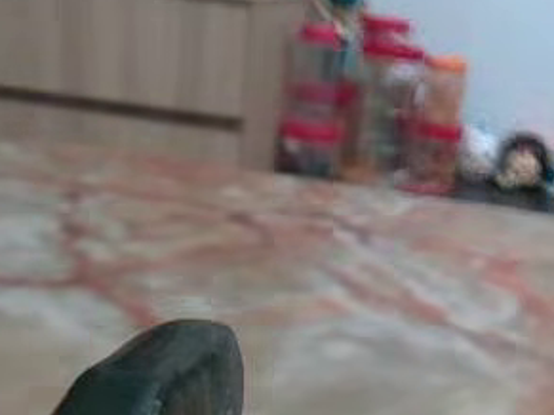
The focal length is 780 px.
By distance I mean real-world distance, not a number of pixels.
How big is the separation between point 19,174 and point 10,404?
400 millimetres

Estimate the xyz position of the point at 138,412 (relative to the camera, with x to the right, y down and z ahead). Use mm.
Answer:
(-13, 19, 71)

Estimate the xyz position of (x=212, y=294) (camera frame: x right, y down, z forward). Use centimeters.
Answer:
(-4.1, 5.7, 50.9)

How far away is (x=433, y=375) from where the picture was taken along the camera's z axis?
1.383ft

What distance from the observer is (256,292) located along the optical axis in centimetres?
51.7

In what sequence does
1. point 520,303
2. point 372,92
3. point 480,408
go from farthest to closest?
point 372,92 → point 520,303 → point 480,408

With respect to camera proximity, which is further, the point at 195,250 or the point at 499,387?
the point at 195,250

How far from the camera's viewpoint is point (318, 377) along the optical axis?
1.357 ft

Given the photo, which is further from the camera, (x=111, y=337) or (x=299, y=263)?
(x=299, y=263)

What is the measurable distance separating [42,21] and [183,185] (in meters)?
0.46

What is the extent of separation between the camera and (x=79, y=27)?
3.573ft

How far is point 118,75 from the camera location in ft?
3.60

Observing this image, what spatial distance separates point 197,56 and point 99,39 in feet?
0.42

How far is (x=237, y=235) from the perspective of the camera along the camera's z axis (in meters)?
0.62

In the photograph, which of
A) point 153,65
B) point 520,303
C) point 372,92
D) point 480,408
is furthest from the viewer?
point 372,92

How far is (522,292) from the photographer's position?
55.7 cm

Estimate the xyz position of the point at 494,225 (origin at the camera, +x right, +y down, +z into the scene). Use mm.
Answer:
(209, 17, 724)

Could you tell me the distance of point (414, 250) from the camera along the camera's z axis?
625mm

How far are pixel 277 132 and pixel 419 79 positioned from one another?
26.7 cm

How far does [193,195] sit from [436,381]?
35.9 cm

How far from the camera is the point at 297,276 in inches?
21.58

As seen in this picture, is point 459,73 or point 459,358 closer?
point 459,358

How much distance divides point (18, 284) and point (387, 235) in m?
0.30
